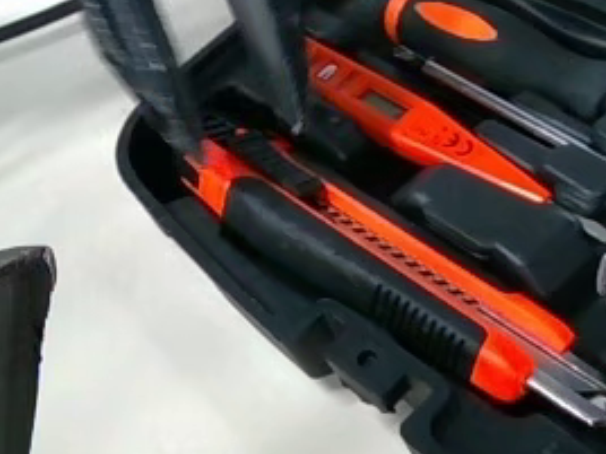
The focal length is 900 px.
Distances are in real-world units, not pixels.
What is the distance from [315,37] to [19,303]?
0.217 metres

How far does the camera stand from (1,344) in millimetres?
81

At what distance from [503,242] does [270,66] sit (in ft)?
0.269

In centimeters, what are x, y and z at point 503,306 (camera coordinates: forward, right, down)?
(21.2, 4.7, 1.9)

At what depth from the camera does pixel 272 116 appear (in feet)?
0.899

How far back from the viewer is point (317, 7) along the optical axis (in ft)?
0.989

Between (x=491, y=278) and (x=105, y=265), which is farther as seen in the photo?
(x=105, y=265)

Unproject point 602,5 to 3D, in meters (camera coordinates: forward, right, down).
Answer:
(0.263, 0.086, -0.064)

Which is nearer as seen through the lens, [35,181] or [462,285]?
[462,285]

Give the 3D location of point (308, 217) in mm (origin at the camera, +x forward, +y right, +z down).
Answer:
(235, 1, -2)

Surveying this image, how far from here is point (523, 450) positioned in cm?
19.9

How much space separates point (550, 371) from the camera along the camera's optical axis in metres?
0.199

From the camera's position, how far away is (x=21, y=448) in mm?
85

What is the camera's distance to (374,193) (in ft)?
0.843

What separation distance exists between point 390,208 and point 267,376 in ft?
0.183

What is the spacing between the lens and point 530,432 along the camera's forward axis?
20.1 cm

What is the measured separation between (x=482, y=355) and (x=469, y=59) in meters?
0.104

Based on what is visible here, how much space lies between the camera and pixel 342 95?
26.8 centimetres

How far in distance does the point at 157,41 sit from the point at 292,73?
39 mm

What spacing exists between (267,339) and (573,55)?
119 millimetres

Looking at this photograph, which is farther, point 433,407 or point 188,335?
point 188,335
